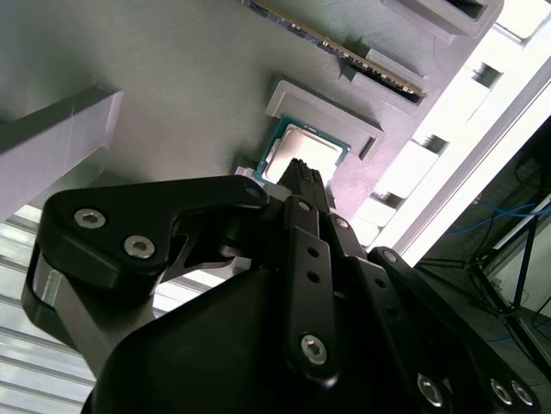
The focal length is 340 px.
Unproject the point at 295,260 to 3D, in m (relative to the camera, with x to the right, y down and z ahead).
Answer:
(0.005, 0.014, 0.087)

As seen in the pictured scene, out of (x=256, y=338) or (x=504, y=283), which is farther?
(x=504, y=283)

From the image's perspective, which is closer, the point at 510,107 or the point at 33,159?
the point at 33,159

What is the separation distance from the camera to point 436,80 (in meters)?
0.16

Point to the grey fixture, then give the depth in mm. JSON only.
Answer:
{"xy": [171, 86], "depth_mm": 166}

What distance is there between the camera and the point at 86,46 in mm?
158

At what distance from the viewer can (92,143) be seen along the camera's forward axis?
0.16 m

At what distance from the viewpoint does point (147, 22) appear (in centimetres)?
15.2

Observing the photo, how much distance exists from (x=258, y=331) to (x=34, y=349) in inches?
12.26

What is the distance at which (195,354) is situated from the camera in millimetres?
61

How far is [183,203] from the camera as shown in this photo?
0.09 m

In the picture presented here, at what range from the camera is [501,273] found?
1.14 metres

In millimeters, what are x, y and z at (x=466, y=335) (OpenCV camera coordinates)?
(53, 36, 93)

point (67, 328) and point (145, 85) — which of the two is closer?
point (67, 328)

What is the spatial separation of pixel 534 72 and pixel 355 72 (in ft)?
0.32

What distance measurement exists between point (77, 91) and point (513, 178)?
1294mm

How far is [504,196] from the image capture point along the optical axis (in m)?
1.15

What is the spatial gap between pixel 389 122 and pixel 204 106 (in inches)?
3.70
